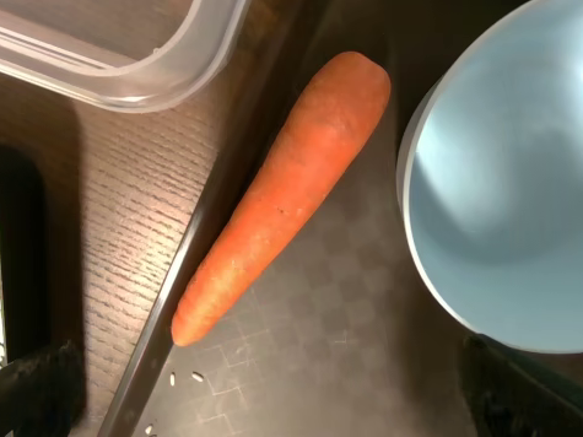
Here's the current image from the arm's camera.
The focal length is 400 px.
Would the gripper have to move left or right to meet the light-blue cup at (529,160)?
Right.
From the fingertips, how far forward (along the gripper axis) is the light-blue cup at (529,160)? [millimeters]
Around 92 mm forward.
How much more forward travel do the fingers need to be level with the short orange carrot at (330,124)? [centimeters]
Roughly 6.7 cm ahead of the tips.
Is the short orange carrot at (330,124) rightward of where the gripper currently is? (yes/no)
Yes.
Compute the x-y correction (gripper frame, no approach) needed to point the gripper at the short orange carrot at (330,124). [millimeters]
The gripper should go 22 mm right and 40 mm up.
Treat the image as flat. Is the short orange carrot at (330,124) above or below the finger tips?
In the image, the short orange carrot at (330,124) is above the finger tips.
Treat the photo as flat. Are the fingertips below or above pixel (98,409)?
In the photo, the fingertips are above pixel (98,409).
